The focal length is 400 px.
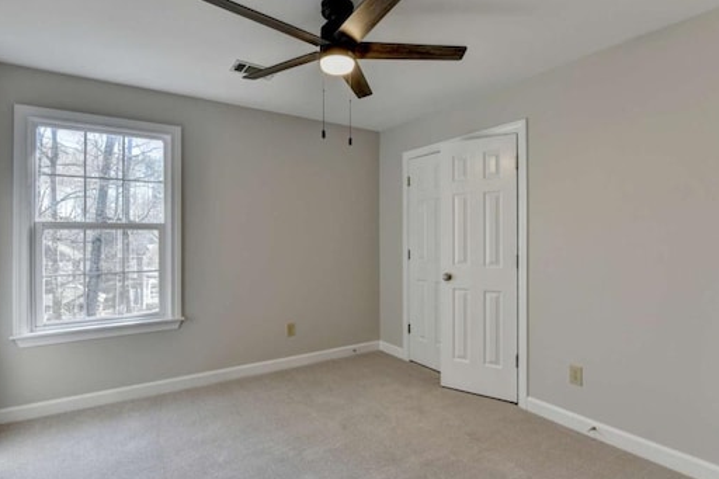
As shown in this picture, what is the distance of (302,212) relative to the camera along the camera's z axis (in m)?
3.98

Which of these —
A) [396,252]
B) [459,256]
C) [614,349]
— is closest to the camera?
[614,349]

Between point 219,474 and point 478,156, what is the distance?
2860 mm

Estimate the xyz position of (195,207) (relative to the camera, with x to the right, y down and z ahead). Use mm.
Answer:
(-1422, -282, 3406)

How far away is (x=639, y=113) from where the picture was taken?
94.5 inches

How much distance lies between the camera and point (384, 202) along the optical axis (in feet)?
14.7

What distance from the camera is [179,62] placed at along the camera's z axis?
8.77ft

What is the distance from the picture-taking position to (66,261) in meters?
2.91

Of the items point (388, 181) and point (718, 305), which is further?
point (388, 181)

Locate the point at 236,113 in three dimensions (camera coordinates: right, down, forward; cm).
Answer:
(-113, -116, 358)

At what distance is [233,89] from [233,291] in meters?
1.75

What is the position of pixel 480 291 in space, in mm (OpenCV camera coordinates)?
(1002, 428, 3314)

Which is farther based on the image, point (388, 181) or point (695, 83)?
point (388, 181)

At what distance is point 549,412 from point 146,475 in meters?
2.60

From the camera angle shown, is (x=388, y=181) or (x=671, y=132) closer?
(x=671, y=132)

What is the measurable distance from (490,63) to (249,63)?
65.3 inches

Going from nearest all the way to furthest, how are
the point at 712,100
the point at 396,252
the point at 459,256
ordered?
the point at 712,100 < the point at 459,256 < the point at 396,252

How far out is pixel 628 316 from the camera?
8.13 ft

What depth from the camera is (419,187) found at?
160 inches

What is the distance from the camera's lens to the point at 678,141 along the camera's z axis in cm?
225

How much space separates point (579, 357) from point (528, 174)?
1.33 m

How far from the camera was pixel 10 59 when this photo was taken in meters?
2.62

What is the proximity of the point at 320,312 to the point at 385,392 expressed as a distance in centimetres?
112
